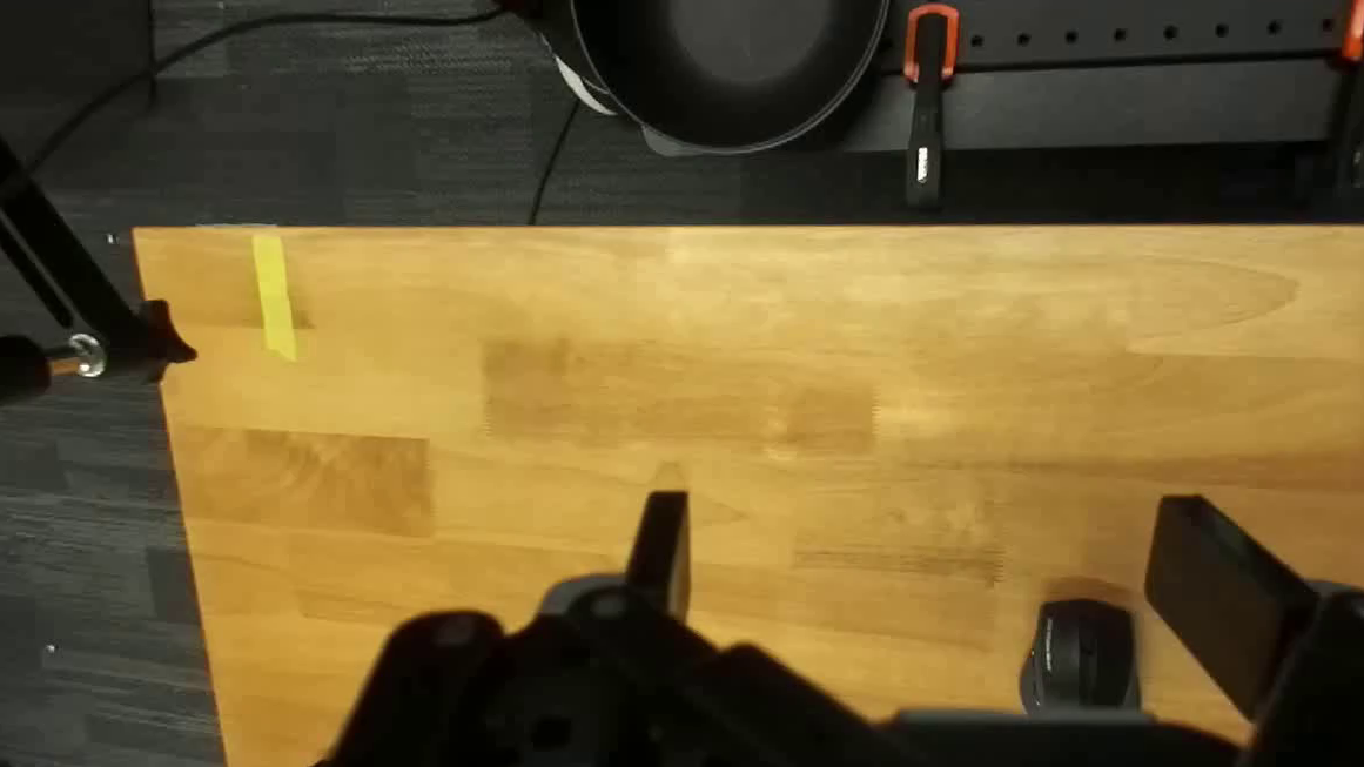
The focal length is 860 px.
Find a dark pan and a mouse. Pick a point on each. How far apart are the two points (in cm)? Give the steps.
Dark pan: pixel (732, 69), depth ≈ 53.0 cm
Mouse: pixel (1082, 652), depth ≈ 51.6 cm
Offset across the image ≈ 41.2 cm
Depth offset = 53.0 - 51.6 = 1.4 cm
Total distance = sqrt(offset across the image^2 + depth offset^2) = sqrt(41.2^2 + 1.4^2) = 41.2 cm
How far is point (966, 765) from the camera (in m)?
0.084
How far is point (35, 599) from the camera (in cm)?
198.0
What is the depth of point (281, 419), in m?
0.657
